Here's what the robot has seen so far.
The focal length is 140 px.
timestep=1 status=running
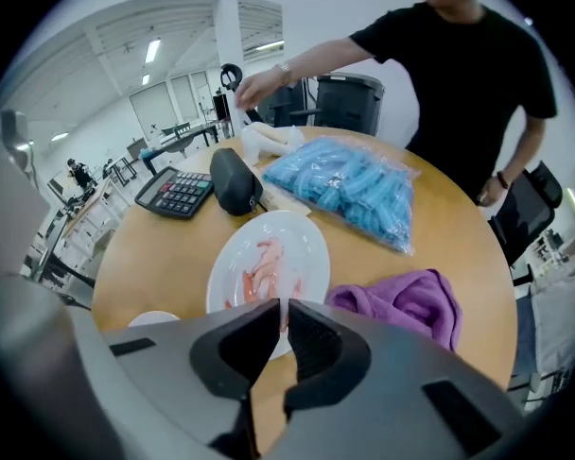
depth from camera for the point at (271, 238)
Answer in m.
0.179m
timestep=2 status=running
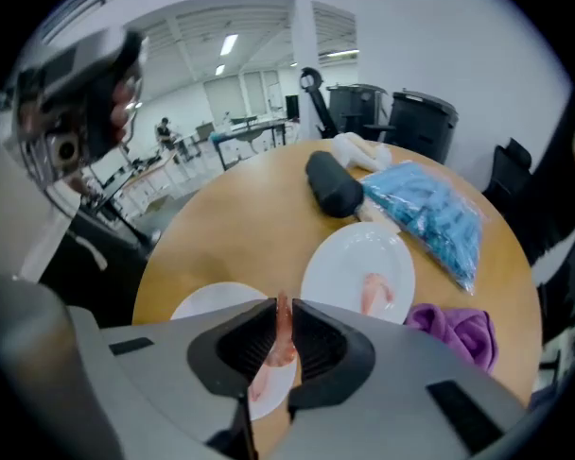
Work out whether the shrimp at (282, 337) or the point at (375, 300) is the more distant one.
The point at (375, 300)
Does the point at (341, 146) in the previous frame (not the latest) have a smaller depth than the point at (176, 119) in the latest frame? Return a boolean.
True
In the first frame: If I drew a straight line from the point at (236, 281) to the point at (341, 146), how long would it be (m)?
0.299m
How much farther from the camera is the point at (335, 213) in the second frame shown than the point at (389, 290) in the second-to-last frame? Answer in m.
0.081m
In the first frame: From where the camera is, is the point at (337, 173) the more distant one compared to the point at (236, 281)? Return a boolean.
True
